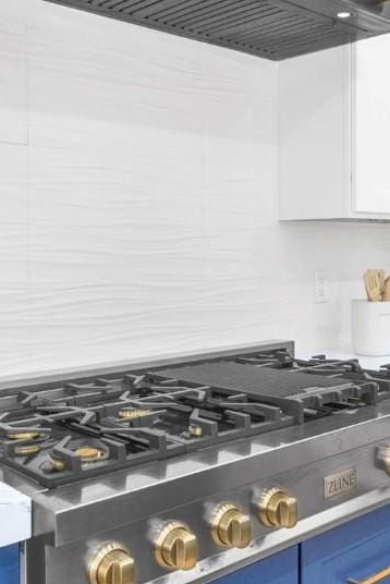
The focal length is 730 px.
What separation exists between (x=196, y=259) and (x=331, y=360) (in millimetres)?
464

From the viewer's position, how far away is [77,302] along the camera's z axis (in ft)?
5.86

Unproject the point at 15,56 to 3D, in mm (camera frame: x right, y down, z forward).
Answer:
(-405, -533, 1647)

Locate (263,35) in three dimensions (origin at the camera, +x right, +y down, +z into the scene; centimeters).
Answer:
(18, -69, 195)

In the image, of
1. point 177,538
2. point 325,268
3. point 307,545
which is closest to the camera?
point 177,538

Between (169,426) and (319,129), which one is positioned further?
(319,129)

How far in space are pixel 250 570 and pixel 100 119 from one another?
3.66ft

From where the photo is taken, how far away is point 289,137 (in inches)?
87.4

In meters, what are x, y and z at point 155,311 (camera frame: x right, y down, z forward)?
(-0.11, 0.05, 1.95)

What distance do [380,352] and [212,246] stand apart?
2.07 feet

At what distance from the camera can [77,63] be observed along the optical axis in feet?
5.76

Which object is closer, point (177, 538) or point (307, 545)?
point (177, 538)

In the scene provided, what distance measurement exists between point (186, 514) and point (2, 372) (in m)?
0.73

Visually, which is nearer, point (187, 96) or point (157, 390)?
point (157, 390)

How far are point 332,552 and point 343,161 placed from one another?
3.64 ft

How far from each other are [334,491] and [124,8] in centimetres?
119

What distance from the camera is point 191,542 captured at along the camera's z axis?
103cm

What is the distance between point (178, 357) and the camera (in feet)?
6.31

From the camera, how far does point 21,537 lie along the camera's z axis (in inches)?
36.7

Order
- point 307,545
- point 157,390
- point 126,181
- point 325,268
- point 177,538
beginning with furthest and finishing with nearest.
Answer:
point 325,268
point 126,181
point 157,390
point 307,545
point 177,538

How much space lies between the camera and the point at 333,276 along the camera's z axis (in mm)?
2434

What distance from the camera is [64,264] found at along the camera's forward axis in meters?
1.75

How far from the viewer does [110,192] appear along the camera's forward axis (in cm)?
184
